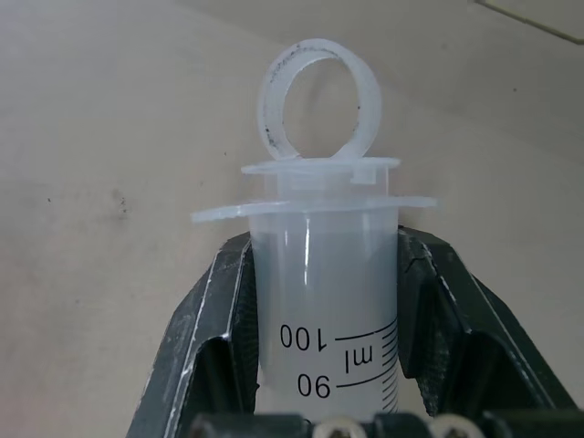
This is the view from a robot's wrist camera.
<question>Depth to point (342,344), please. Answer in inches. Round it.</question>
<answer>3 in</answer>
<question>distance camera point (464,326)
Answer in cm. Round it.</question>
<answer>6 cm</answer>
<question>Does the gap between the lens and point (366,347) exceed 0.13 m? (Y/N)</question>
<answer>N</answer>
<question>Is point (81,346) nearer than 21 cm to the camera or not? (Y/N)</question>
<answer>Y</answer>
